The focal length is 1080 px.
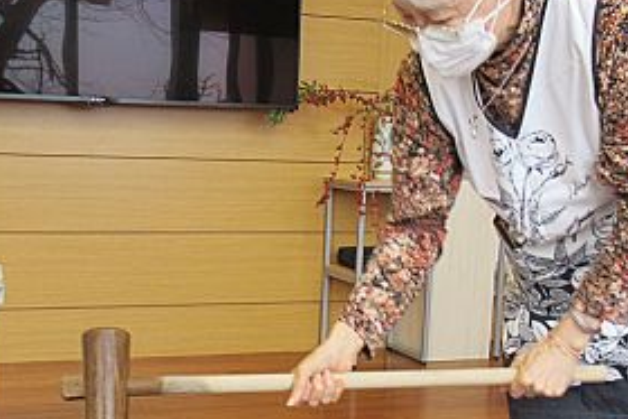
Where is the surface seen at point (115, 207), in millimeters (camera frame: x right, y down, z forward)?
(-727, -7, 3953)

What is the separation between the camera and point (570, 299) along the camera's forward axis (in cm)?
159

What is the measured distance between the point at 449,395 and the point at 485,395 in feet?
0.42

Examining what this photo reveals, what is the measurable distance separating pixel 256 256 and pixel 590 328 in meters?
2.80

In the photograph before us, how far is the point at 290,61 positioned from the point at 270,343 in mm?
1096

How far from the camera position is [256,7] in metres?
3.97

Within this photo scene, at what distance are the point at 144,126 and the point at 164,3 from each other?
450 millimetres

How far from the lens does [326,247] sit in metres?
4.06

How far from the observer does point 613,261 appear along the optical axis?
1.41 m

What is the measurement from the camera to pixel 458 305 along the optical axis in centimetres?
406

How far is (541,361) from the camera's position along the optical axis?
1.46 metres

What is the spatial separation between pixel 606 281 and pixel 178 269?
9.18 ft

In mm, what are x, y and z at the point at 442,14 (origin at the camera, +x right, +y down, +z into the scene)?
(160, -241, 1350)

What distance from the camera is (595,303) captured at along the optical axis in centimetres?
142

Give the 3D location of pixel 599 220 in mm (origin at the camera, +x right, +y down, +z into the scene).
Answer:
(403, 16, 1517)

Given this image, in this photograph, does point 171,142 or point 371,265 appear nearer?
point 371,265

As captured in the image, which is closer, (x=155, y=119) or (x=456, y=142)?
(x=456, y=142)

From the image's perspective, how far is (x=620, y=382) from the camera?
5.21 ft

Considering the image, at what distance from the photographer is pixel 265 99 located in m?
4.02

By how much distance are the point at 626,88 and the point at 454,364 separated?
2.83m
